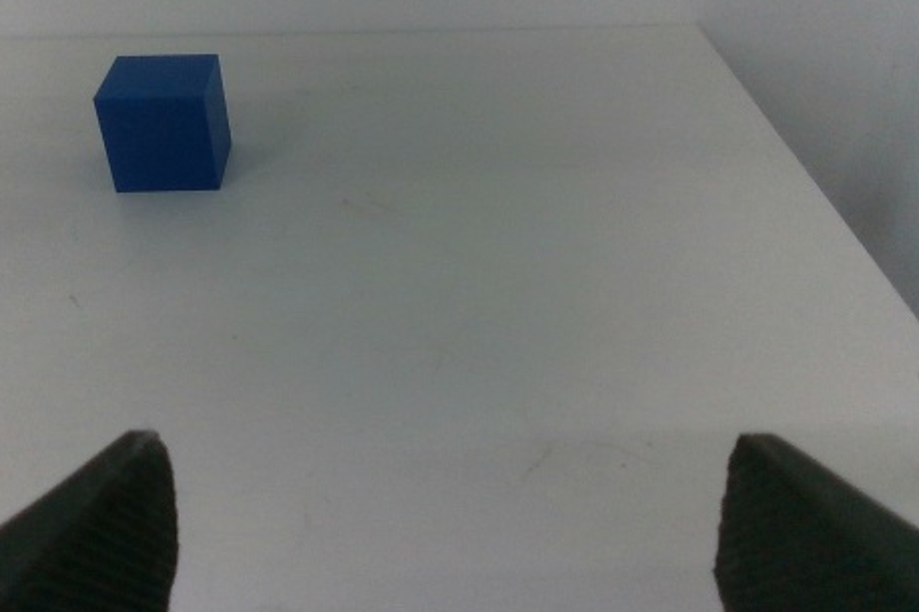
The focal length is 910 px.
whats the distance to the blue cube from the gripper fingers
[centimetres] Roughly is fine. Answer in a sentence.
I estimate 35 centimetres.
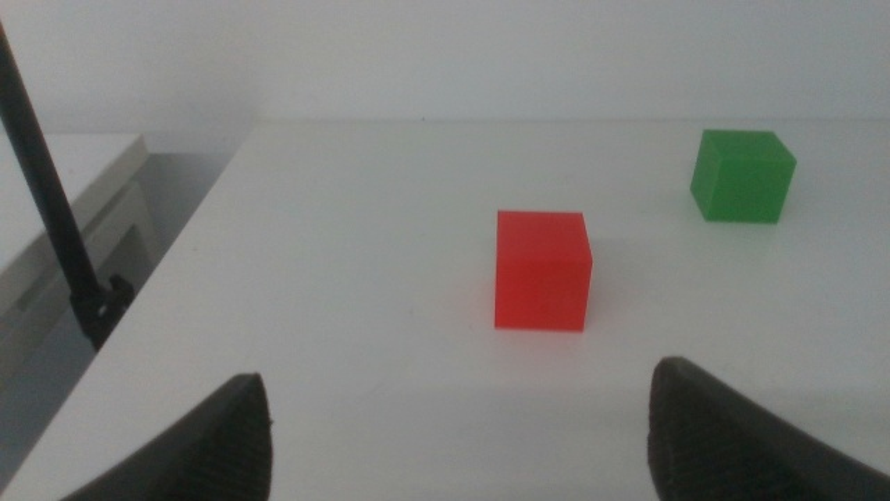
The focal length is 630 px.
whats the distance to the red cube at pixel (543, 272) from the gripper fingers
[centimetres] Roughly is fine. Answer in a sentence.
I estimate 23 centimetres.
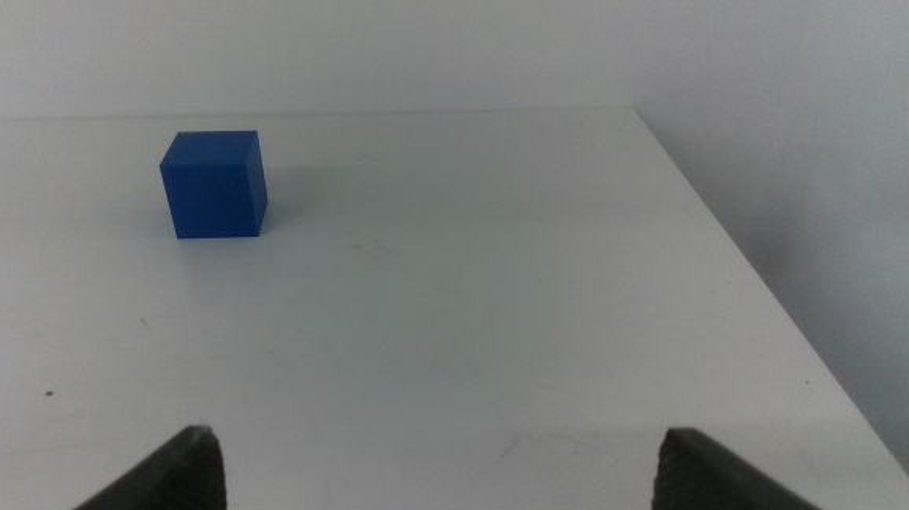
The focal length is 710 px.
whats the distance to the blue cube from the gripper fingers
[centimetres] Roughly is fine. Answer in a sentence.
I estimate 35 centimetres.
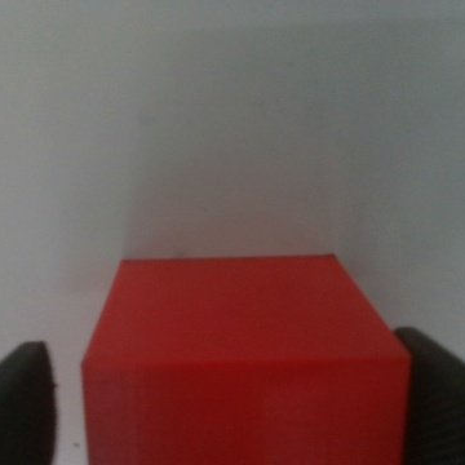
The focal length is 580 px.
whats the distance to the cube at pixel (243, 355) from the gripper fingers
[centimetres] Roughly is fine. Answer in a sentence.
I estimate 3 centimetres.
